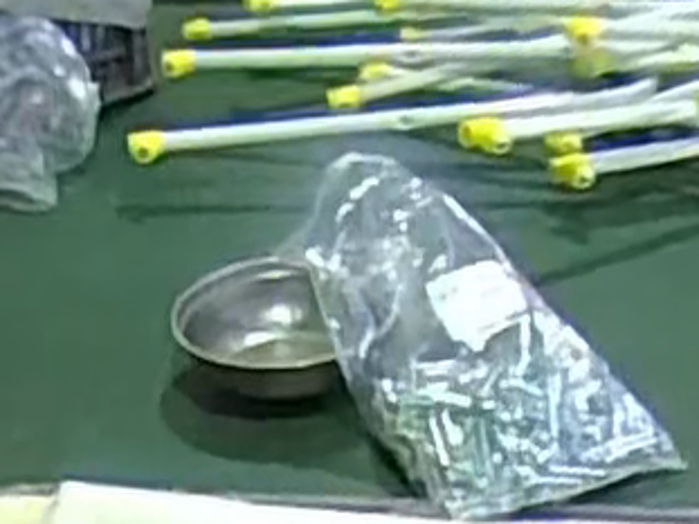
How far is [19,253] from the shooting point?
1304 millimetres

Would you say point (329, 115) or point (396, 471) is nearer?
point (396, 471)

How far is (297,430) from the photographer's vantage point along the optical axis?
1004 millimetres

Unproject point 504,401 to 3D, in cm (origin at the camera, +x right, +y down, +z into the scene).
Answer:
(9.5, 8.5, 93.4)

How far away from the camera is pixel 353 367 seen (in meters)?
0.998

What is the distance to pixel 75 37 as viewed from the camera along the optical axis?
1416 millimetres

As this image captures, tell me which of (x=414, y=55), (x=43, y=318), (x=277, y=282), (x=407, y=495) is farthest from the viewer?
(x=414, y=55)

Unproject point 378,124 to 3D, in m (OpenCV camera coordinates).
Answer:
(0.027, -0.126, 1.392)

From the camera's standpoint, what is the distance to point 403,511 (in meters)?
0.902

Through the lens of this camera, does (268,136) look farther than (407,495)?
Yes

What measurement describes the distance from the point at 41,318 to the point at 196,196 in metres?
0.180

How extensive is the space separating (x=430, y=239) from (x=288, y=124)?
38.0 cm

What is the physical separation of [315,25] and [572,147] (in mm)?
471

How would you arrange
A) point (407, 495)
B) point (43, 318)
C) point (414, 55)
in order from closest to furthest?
point (407, 495) → point (43, 318) → point (414, 55)

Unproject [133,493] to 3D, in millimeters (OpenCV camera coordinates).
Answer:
(-128, 137, 891)

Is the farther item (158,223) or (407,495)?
(158,223)

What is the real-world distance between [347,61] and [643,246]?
36.2 cm

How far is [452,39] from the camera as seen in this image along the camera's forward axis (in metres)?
1.551

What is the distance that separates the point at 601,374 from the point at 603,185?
0.422m

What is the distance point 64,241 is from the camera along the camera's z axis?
132.9cm

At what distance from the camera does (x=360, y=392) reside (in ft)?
3.160

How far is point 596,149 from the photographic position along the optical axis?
130.8 centimetres

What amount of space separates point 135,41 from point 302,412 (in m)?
0.643
